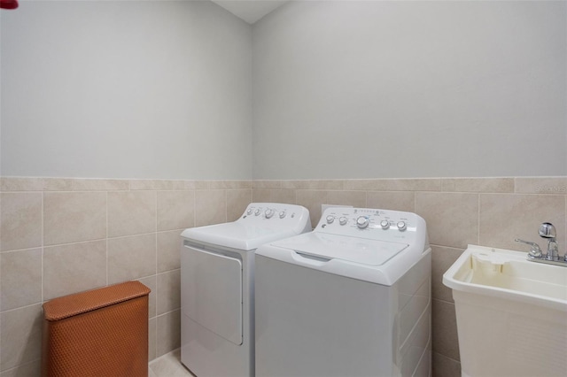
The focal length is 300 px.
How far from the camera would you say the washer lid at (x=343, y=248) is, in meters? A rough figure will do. 1.4
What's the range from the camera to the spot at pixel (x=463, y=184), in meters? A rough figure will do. 1.5
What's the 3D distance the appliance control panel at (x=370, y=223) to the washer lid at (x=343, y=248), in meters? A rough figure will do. 0.3
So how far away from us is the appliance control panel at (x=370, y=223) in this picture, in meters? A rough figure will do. 1.6
